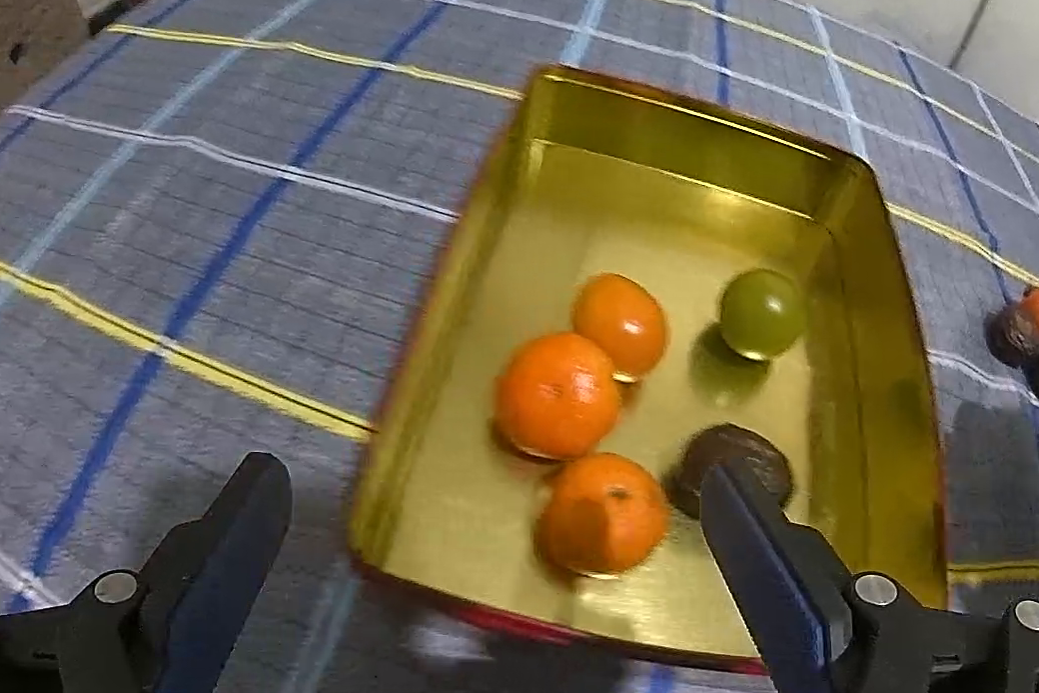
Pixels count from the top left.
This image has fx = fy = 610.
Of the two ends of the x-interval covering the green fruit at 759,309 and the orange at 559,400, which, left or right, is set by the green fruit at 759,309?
right
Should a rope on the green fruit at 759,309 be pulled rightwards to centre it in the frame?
no
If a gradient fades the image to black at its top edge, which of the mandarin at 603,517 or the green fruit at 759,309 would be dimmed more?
the green fruit
